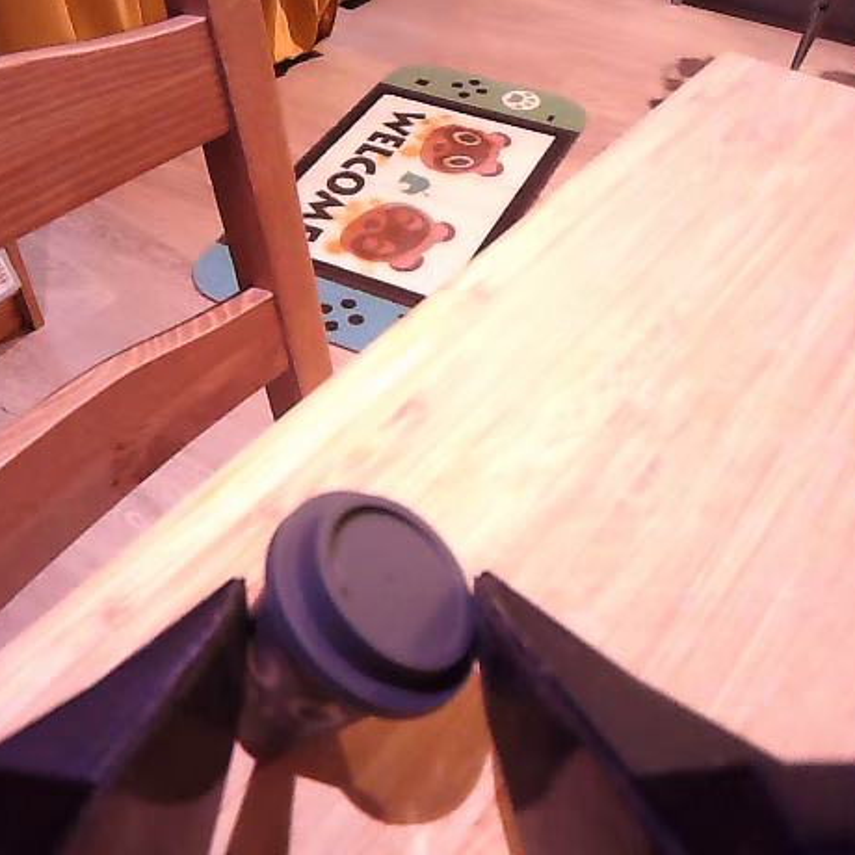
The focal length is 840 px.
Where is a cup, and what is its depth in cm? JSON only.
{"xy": [365, 608], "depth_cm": 11.8}
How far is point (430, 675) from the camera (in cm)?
11.5
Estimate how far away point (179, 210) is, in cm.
149.9
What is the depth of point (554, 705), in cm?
8.8
